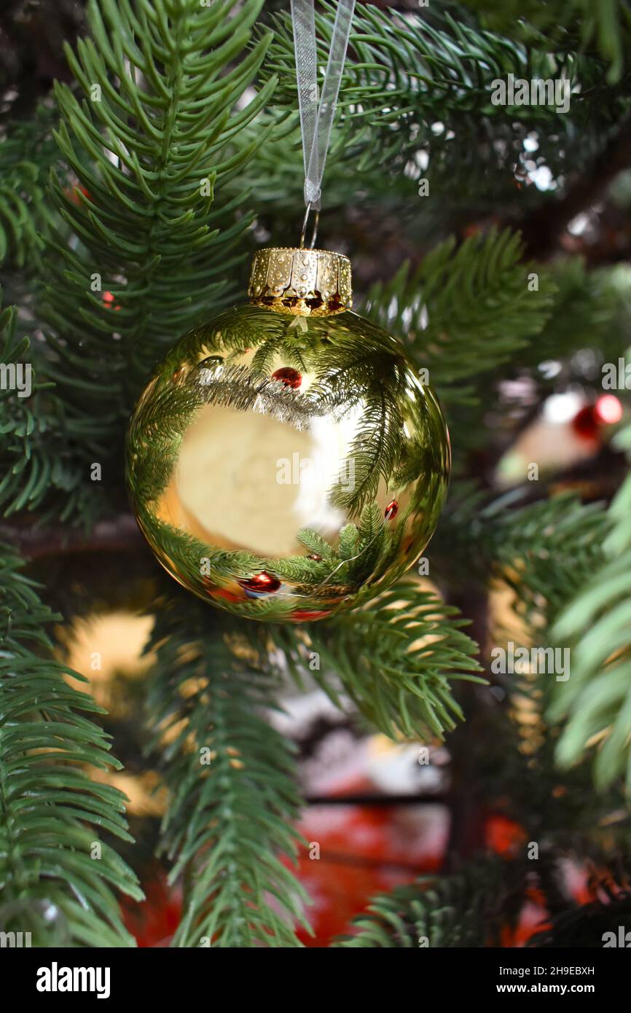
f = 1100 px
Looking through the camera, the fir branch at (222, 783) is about 9 in away.
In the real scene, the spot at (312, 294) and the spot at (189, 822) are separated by 5 in, point to point.
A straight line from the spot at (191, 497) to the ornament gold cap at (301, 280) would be 2 in long.
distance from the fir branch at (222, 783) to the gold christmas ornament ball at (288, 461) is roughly 3 in
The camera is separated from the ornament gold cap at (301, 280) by 8 in.
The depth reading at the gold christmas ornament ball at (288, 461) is 8 in.
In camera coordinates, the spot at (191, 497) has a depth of 8 in.
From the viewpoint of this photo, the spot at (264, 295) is 8 in away.
